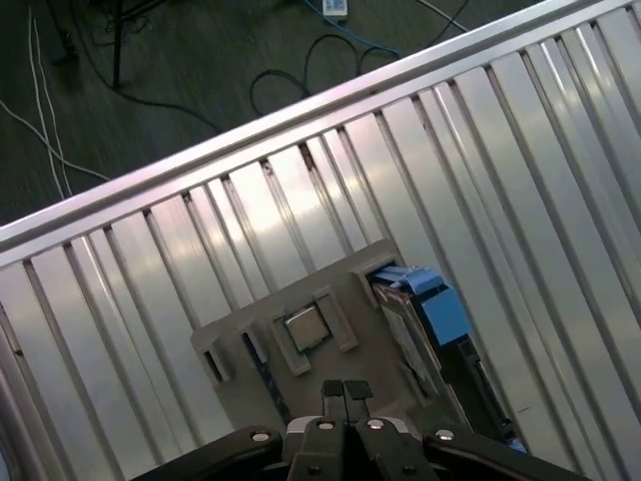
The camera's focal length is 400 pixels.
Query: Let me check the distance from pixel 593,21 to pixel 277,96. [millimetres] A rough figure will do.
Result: 948 millimetres
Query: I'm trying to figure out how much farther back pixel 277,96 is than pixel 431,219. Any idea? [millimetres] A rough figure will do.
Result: 840 millimetres
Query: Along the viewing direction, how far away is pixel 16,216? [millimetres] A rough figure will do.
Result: 1200 millimetres
